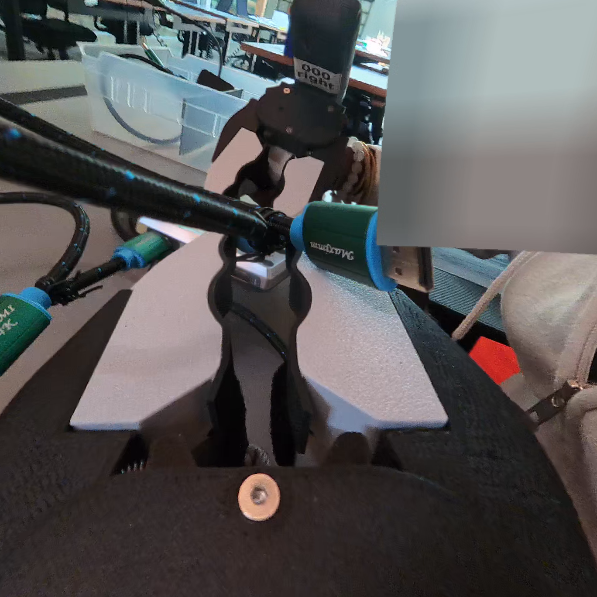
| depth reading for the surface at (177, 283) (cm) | 9 |
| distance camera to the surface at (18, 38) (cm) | 175 |
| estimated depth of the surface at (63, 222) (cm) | 27 |
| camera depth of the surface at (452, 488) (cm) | 6 |
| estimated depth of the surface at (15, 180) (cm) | 5 |
